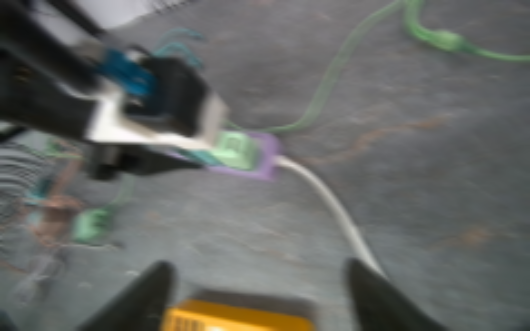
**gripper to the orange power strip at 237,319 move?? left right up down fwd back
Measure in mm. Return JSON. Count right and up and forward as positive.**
{"right_mm": -19, "up_mm": -126, "forward_mm": 39}

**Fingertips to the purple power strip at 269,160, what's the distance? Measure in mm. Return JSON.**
{"estimate_mm": 129}

